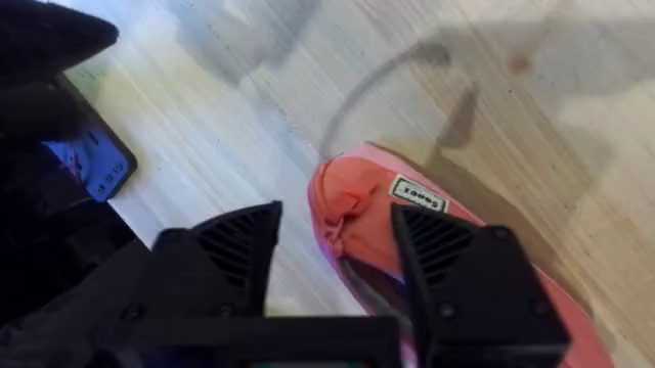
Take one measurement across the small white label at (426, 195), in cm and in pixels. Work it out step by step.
Physical size ≈ 3.7 cm
Opposite edges: (392, 184), (447, 203)
Size in pixels = √((447 - 392)² + (203 - 184)²) = 58 px
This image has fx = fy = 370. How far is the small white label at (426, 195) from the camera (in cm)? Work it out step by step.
Distance from the camera = focal length · physical size / size in pixels = 370 · 3.7 / 58 = 23.6 cm
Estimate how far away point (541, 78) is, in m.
0.226
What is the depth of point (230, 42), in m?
0.285
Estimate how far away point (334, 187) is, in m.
0.227
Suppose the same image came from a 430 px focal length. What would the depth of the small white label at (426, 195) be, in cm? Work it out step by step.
Distance from the camera = focal length · physical size / size in pixels = 430 · 3.7 / 58 = 27.4 cm
